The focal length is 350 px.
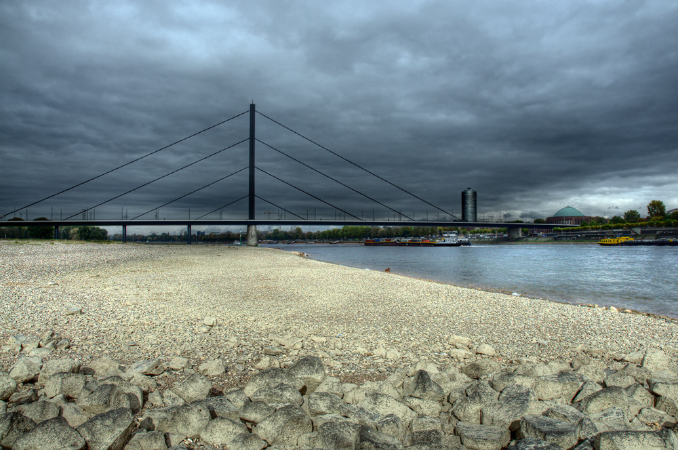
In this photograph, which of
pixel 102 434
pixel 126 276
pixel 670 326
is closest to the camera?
pixel 102 434

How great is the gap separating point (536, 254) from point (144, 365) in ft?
146

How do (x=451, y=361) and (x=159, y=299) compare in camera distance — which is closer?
(x=451, y=361)

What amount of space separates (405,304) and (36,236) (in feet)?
237

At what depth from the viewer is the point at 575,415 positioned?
113 inches

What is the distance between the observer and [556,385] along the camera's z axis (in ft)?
10.9

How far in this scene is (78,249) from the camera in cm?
2297

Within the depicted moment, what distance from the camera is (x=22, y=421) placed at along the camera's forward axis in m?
2.65

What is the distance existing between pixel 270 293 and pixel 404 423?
20.0 feet

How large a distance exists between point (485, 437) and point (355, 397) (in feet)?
3.67

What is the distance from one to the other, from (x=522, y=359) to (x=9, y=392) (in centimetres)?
526

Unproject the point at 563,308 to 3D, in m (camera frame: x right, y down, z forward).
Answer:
(4.79, 1.77, 7.46)

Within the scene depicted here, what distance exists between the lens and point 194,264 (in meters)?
16.5

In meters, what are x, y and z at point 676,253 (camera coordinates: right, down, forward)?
(38.71, 3.30, 40.00)

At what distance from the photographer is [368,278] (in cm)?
1225

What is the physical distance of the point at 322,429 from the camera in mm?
2686

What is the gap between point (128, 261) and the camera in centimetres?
1666

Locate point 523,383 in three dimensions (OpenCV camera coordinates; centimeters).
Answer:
(178, 154, 339)

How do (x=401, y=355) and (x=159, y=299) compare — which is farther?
(x=159, y=299)

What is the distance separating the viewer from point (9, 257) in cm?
1434

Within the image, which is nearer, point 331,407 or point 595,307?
point 331,407

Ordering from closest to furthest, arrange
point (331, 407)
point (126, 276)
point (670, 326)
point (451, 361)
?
point (331, 407) < point (451, 361) < point (670, 326) < point (126, 276)

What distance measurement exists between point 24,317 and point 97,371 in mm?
2716
